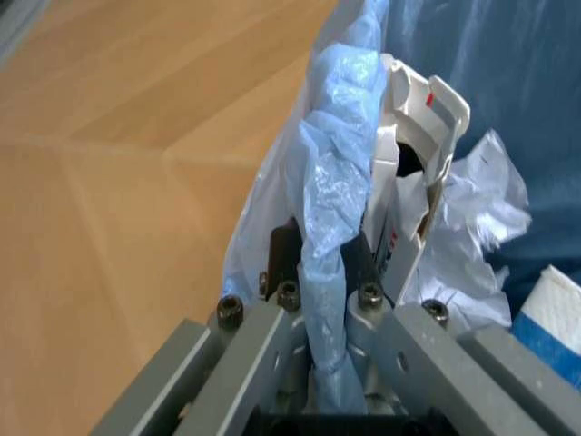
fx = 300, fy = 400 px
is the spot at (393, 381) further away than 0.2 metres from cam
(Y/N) N
